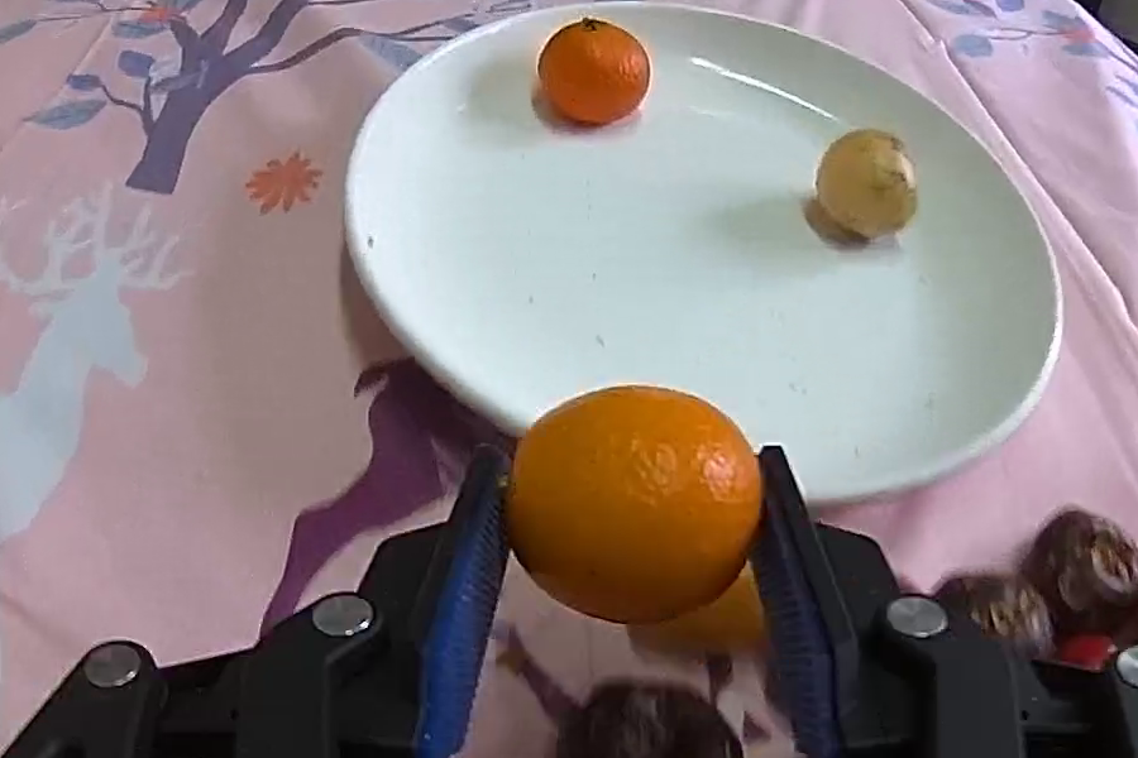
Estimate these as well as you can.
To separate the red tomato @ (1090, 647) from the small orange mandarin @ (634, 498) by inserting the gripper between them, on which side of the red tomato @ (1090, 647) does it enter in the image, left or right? Left
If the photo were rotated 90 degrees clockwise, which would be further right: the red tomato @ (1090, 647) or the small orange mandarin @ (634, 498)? The small orange mandarin
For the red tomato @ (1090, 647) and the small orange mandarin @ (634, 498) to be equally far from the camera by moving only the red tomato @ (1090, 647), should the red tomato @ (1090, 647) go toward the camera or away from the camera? Toward the camera
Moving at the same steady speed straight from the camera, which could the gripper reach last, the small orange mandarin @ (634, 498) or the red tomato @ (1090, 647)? The red tomato
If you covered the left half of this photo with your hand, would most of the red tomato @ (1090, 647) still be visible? Yes
